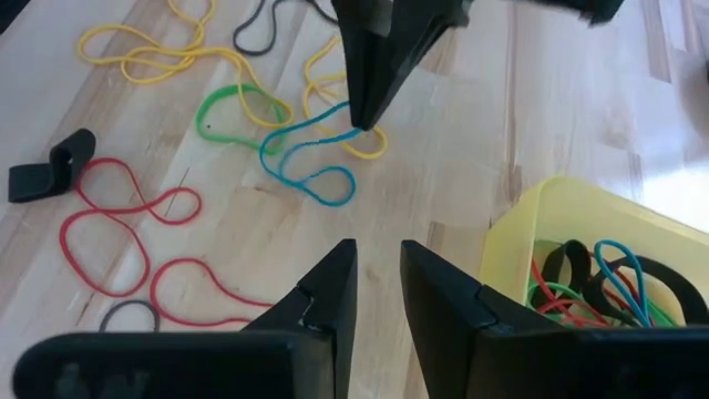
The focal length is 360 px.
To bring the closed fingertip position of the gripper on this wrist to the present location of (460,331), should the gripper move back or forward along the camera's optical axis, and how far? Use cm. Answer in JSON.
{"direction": "back", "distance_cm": 4.0}

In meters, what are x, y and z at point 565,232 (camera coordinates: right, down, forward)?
(0.145, 0.023, 0.244)

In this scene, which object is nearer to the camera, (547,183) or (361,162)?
(547,183)

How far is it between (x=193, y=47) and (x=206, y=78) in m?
0.030

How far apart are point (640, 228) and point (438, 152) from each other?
0.441 feet

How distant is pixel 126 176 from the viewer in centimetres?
22.4

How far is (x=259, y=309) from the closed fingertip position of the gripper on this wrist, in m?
0.129

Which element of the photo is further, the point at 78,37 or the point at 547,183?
the point at 78,37

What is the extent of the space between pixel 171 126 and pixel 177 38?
7.6 centimetres

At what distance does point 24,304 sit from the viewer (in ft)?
0.626

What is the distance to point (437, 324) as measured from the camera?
8.1 cm

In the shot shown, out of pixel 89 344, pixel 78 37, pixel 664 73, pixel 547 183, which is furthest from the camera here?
pixel 664 73

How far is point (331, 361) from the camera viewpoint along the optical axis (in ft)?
0.157

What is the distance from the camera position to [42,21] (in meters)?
0.252

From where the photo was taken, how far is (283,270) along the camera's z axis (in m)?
0.221

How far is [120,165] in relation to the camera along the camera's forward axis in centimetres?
22.6

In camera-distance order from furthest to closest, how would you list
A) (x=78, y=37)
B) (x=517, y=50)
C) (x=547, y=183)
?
1. (x=517, y=50)
2. (x=78, y=37)
3. (x=547, y=183)

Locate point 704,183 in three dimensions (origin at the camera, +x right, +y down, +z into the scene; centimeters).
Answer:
(30.1, -1.3, 30.7)

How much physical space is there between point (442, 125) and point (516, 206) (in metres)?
0.094

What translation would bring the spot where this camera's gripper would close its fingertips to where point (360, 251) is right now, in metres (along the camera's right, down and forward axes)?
(-0.005, 0.015, 0.125)

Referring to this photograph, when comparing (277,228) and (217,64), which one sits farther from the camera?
(217,64)

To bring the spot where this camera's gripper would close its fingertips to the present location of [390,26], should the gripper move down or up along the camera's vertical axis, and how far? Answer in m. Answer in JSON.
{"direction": "up", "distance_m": 0.104}

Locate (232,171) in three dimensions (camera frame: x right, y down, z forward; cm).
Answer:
(-7.9, -1.8, 23.8)

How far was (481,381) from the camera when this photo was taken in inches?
2.45

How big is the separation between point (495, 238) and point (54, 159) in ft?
0.861

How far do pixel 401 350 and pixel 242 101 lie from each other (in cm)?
19.8

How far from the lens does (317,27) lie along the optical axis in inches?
11.58
